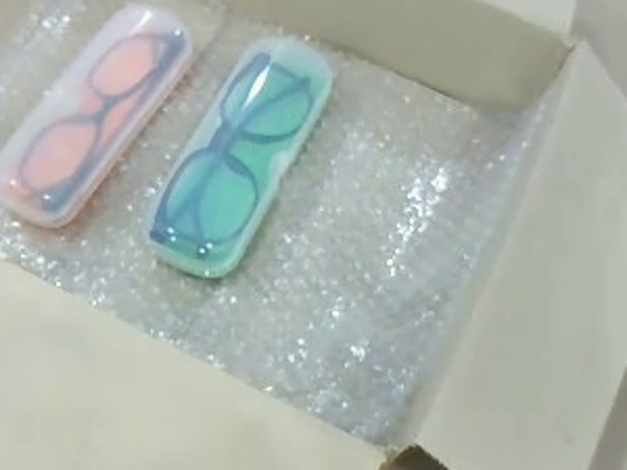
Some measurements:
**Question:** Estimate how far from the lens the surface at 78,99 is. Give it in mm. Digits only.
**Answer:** 449

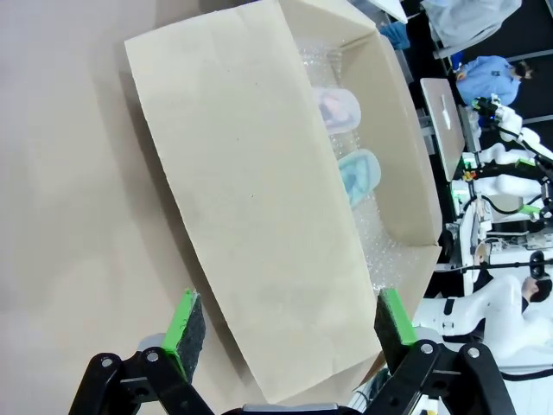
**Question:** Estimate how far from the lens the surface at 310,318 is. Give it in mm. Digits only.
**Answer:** 255

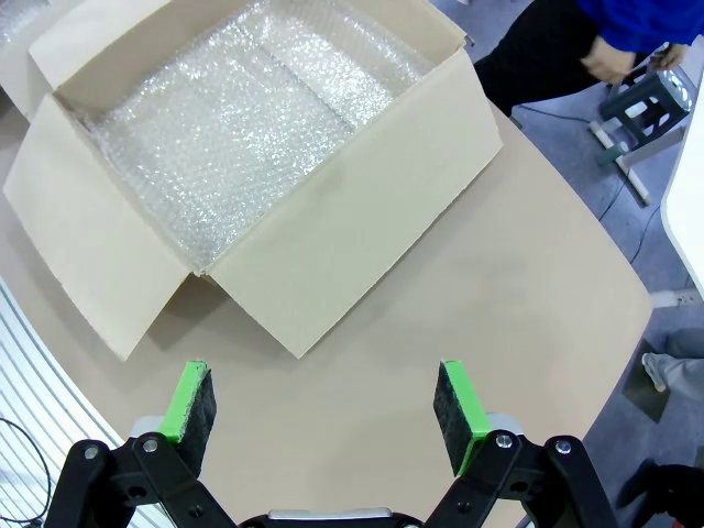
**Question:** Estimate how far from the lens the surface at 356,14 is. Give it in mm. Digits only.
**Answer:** 400

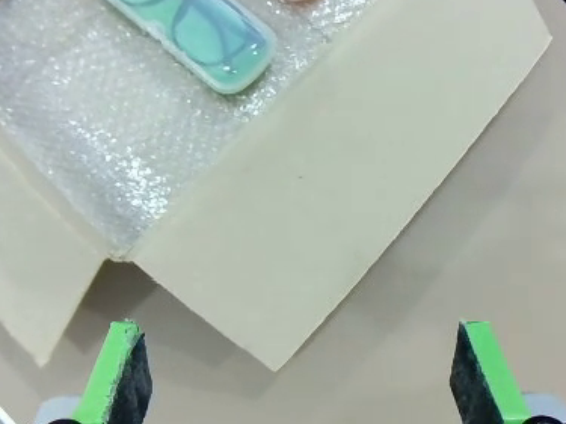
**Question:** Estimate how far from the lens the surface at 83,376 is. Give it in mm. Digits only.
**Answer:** 382

